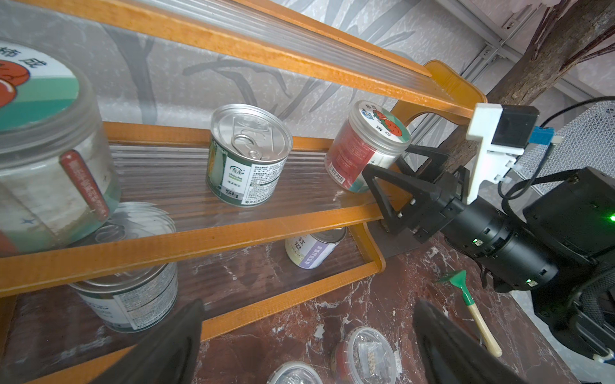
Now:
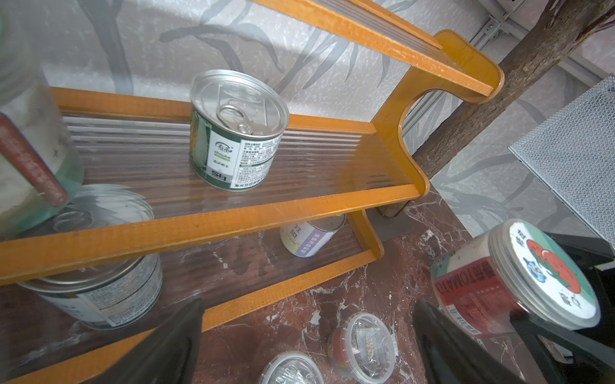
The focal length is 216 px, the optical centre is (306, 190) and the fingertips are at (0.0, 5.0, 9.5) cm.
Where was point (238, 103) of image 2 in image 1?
[249, 132]
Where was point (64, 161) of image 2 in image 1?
[109, 184]
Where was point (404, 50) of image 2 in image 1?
[389, 88]
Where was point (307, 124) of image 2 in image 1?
[312, 145]
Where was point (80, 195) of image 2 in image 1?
[117, 211]
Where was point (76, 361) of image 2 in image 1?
[97, 361]
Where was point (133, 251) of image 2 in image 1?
[160, 259]
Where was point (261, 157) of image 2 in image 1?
[268, 177]
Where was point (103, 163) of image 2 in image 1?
[129, 184]
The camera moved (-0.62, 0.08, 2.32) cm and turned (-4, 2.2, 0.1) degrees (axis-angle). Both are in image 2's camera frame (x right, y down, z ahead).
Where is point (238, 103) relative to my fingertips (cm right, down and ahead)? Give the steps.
In image 1: (249, 132)
Lens distortion: small
Corrected for the turn = (249, 132) rotated by (4, -2.2, -0.1) degrees = (239, 115)
Parallax in y = 115 − 103 = 12 px
Pixels from centre = 115 − 190 = -75 px
Depth = (focal length × move down − pixels from centre × move ahead) / parallax = (216 × 0.08 − (-75) × 2.32) / 12 = (17.28 − (-174)) / 12 = 191.28 / 12 = 15.9 cm
Right of the camera ≈ -5.0 cm
Down from the camera ≈ -6.0 cm
From the fingertips = (right, down, depth) − fingertips = (-5.0, -6.0, 15.9) − (0.0, 5.0, 9.5) = (-5.0, -11.0, 6.4) cm
Is that point where the fingertips would close? no
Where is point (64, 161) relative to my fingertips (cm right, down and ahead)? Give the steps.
In image 1: (109, 184)
Lens distortion: small
Corrected for the turn = (109, 184) rotated by (4, -2.2, -0.1) degrees = (92, 169)
Parallax in x = 92 − 64 = 28 px
Pixels from centre = 92 − 306 = -214 px
Depth = (focal length × move right − pixels from centre × move ahead) / parallax = (216 × (-0.62) − (-214) × 2.32) / 28 = (-133.92 − (-496.48)) / 28 = 362.56 / 28 = 12.9 cm
Right of the camera = (x − centre x) × depth / focal length = (64 − 306) × 12.9 / 216 = -14.5 cm
Down from the camera = (y − centre y) × depth / focal length = (161 − 190) × 12.9 / 216 = -1.7 cm
From the fingertips = (right, down, depth) − fingertips = (-14.5, -1.7, 12.9) − (0.0, 5.0, 9.5) = (-14.5, -6.7, 3.4) cm
Is that point where the fingertips would close? no
